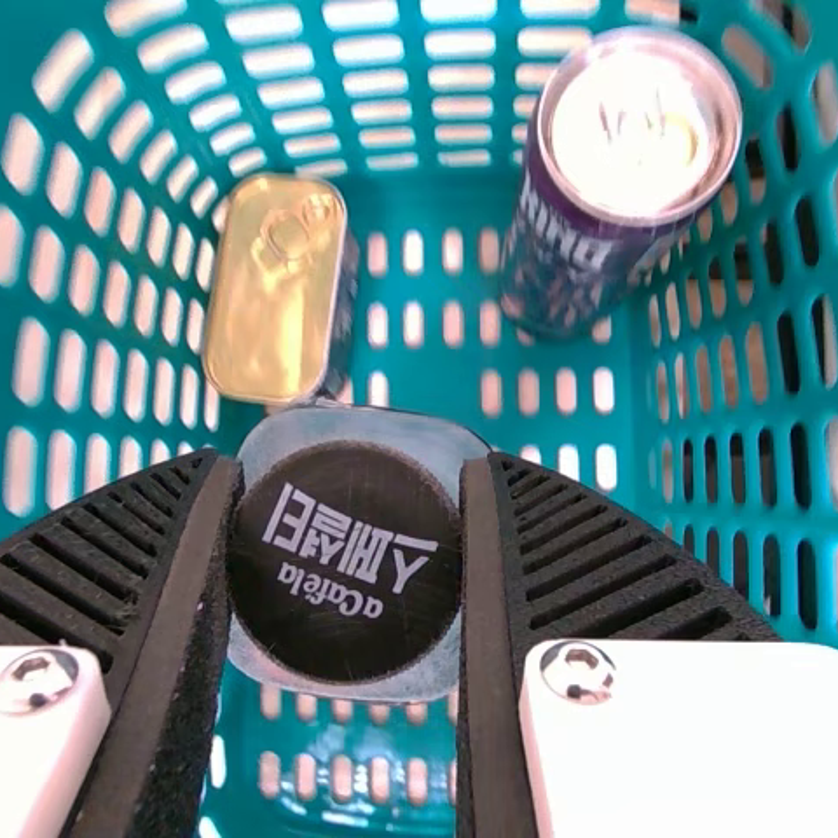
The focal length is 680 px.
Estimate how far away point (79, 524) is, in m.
0.096
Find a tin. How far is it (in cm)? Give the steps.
Pixel: (634, 130)
Endpoints: (530, 117), (674, 240)
Size in pixels = √((674 - 530)² + (240 - 117)²) = 189 px
True size ≈ 5.3 cm
Distance from the camera = focal length × true size / size in pixels = 680 × 5.3 / 189 = 19.1 cm
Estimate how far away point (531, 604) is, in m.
0.084
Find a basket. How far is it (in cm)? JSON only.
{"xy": [44, 152], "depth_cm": 21.2}
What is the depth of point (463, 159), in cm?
31.7
